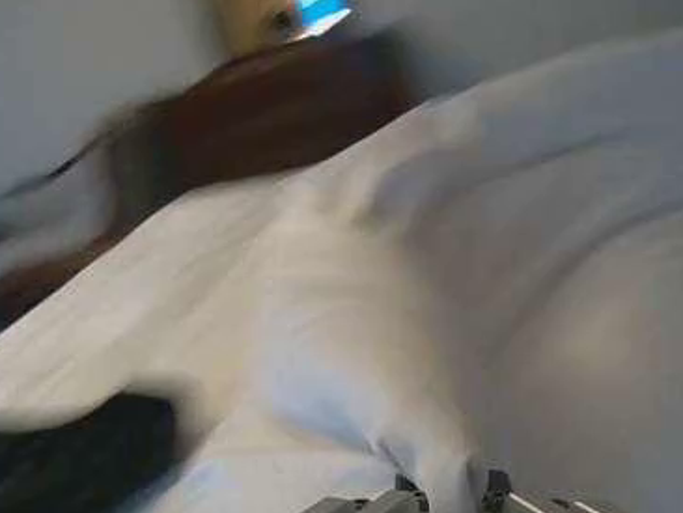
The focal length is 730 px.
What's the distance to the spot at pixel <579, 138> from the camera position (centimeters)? 69.3 centimeters
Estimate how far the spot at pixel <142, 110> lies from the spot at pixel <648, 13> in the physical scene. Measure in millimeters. 2341 millimeters
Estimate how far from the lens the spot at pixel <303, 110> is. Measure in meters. 3.289 meters
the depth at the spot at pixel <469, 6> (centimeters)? 347.9 centimeters
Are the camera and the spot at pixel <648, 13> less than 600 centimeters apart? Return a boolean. true
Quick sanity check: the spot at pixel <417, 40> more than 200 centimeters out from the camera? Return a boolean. true
